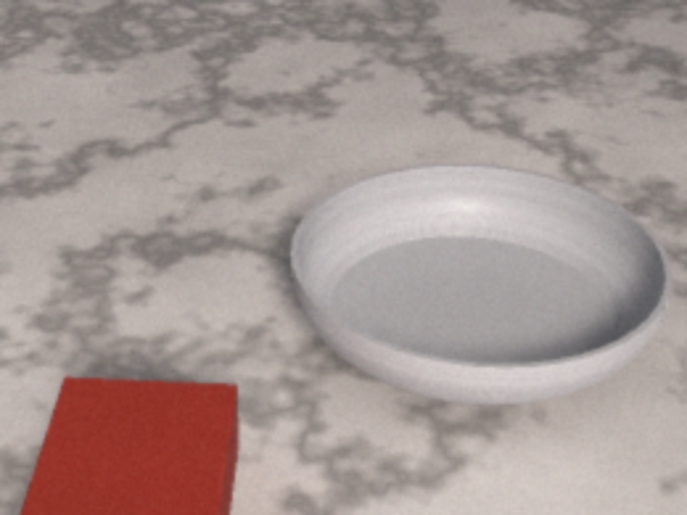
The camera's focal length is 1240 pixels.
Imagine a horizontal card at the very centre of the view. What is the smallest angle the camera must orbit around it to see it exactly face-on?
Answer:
About 57°
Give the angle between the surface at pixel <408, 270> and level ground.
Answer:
About 0°
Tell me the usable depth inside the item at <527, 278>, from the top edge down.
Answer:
About 0.017 m
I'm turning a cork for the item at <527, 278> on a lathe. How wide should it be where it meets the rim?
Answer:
About 0.087 m
